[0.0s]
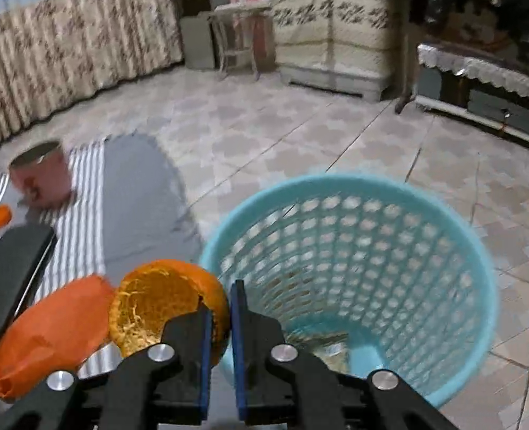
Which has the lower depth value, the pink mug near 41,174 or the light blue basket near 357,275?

The pink mug

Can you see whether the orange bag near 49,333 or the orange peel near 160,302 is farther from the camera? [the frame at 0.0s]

The orange bag

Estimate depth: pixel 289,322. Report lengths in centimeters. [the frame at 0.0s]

Approximately 43.4 cm

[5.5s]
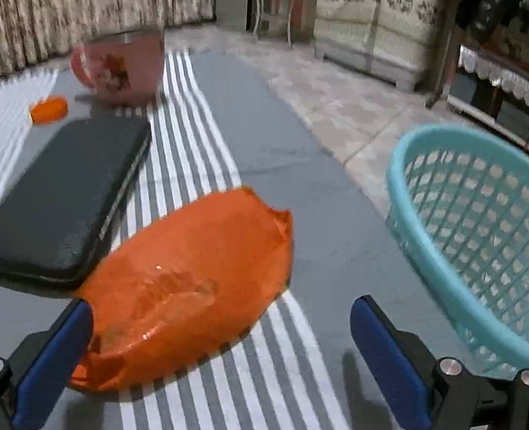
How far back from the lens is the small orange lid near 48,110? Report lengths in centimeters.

Approximately 24.9 cm

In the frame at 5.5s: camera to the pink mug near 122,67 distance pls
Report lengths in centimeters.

Approximately 24.1 cm

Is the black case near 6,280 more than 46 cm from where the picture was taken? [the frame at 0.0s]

No

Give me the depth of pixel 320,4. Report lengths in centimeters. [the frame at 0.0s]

Approximately 162.8 cm

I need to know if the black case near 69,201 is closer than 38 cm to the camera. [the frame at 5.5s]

Yes

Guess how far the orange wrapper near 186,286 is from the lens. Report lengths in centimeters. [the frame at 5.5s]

Approximately 12.7 cm

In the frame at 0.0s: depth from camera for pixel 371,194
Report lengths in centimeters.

Approximately 33.3 cm

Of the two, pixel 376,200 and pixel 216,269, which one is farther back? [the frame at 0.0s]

Pixel 376,200

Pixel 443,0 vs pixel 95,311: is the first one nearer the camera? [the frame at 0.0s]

No

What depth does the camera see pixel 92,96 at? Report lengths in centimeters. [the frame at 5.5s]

Approximately 29.2 cm

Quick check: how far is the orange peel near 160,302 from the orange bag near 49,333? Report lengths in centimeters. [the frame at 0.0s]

Approximately 15.6 cm

